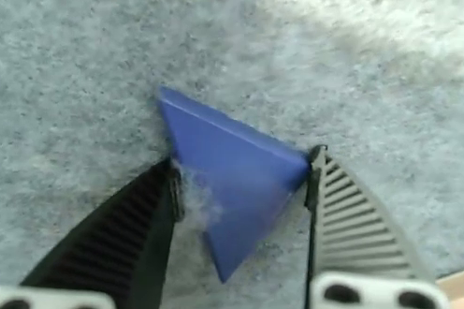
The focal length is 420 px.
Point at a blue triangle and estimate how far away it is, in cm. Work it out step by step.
Position in the image: (251, 172)
Opposite edges: (200, 182), (292, 148)
Size in pixels = √((292 - 200)² + (182 - 148)²) = 98 px
Actual size ≈ 2.7 cm
Depth = focal length · actual size / size in pixels = 420 · 2.7 / 98 = 11.6 cm
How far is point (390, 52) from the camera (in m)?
0.10
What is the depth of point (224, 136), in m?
0.11
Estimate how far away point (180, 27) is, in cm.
10.4
